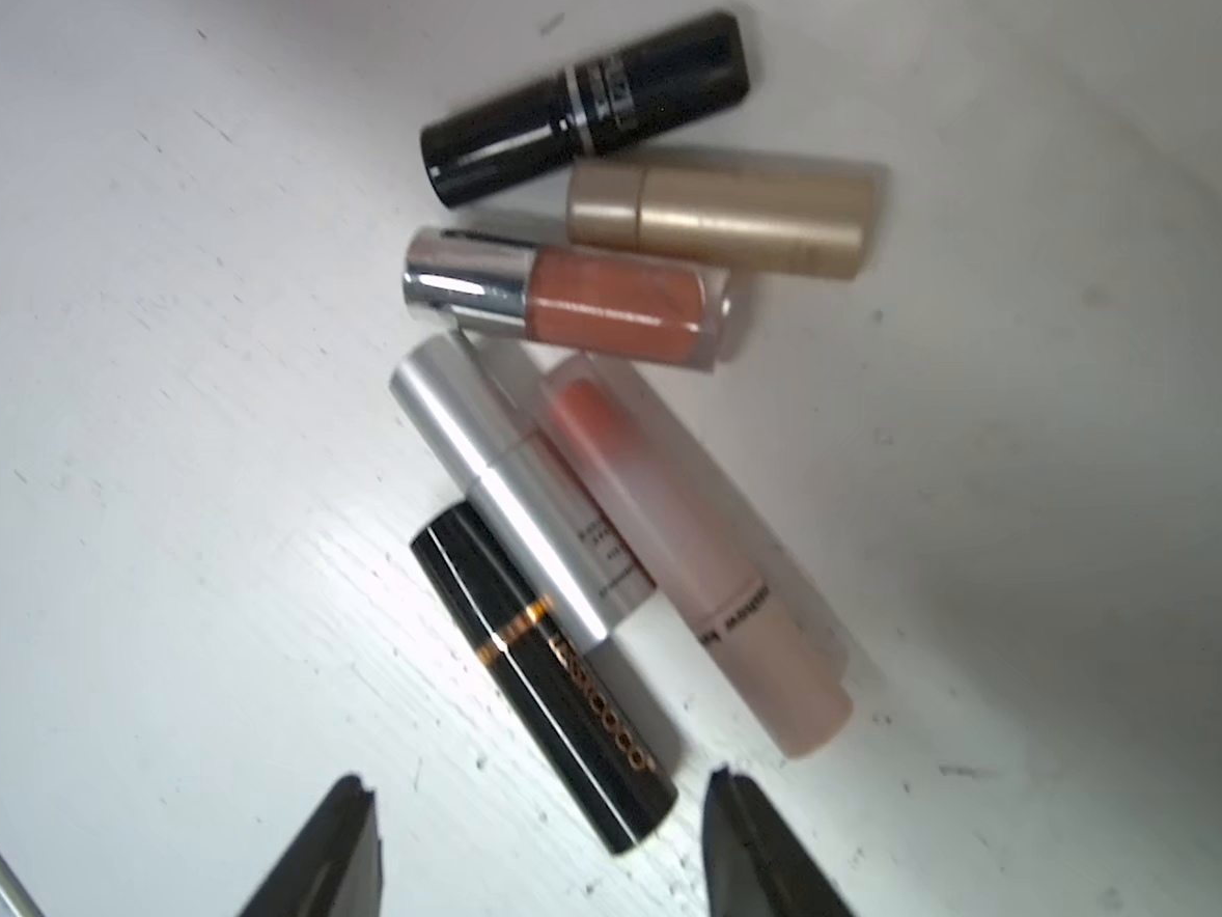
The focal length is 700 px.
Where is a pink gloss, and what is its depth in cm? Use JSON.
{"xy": [681, 542], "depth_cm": 15.0}
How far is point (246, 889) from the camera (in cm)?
19.1
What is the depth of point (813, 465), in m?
0.16
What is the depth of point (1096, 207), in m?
0.14
